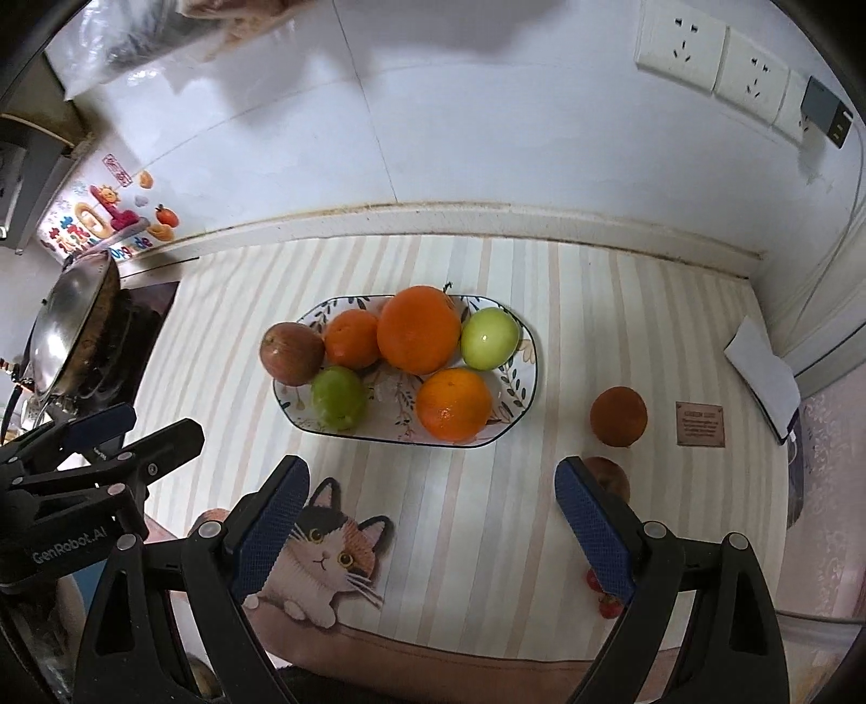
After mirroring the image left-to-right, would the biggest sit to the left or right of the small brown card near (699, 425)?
right

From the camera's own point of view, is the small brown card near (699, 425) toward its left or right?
right

